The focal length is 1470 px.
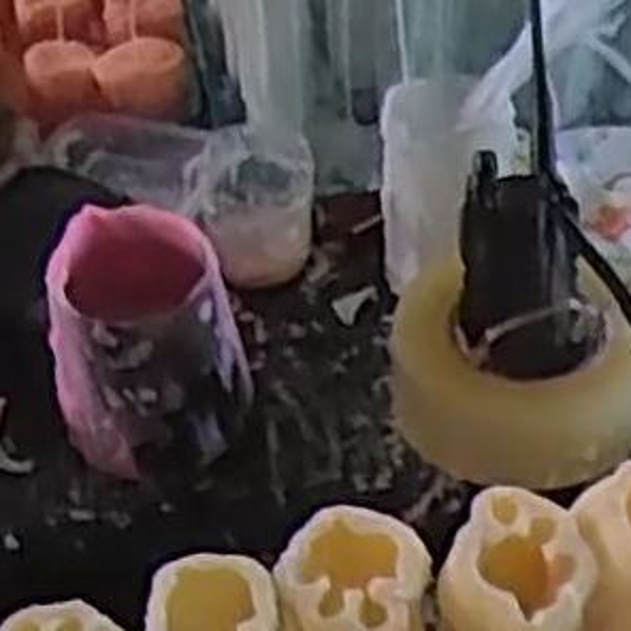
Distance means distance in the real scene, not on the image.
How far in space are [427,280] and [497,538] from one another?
22.4 cm

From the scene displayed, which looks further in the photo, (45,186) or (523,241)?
(45,186)

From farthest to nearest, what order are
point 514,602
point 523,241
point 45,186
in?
1. point 45,186
2. point 523,241
3. point 514,602

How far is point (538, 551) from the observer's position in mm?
605

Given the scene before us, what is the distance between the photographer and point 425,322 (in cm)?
78.2

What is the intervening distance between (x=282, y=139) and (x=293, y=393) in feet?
0.531

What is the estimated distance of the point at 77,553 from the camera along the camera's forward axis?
73.8cm

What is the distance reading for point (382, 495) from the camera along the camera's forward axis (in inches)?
29.41

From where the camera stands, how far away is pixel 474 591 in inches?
23.08

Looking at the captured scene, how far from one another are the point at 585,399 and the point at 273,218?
0.216 meters

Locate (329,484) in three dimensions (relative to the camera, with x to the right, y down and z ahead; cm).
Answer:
(0.7, 8.7, 75.2)

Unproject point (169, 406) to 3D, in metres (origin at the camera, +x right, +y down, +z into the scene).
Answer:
(-0.071, 0.044, 0.715)

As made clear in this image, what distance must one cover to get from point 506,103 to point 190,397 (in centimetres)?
23.6

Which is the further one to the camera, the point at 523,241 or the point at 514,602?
the point at 523,241

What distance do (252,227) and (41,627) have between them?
32.7 centimetres

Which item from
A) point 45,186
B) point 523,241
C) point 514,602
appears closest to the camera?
point 514,602

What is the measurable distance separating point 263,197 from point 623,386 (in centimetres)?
25.9

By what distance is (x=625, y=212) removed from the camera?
818 mm

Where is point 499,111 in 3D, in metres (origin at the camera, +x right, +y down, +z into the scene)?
(0.097, -0.106, 0.791)

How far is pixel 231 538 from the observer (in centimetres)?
74.1

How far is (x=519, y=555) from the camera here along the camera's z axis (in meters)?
0.604

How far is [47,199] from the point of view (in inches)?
35.85
